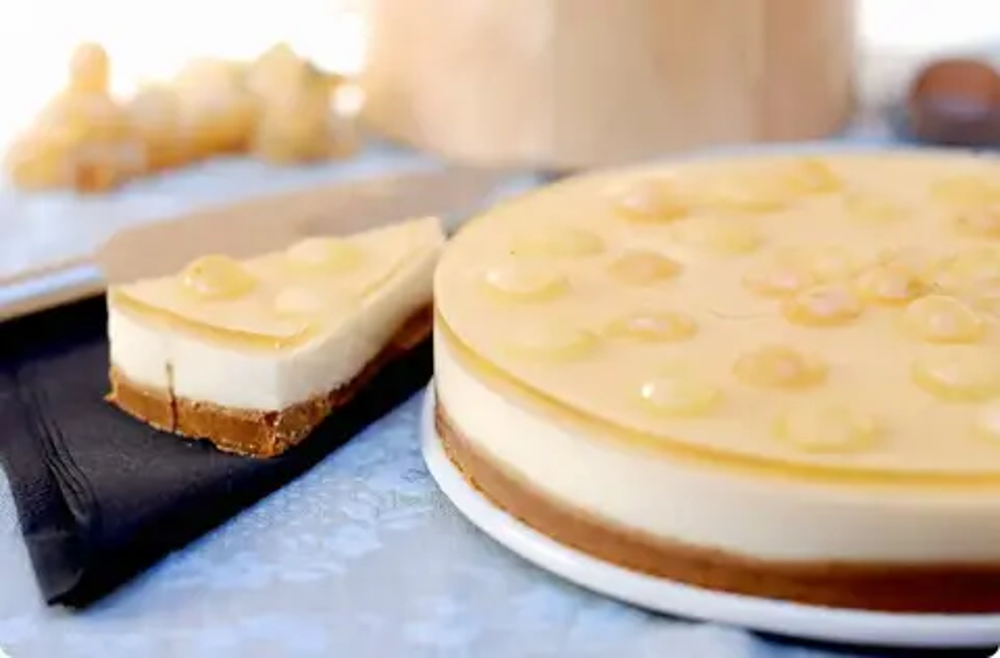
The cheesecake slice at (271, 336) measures 5.2 cm across.
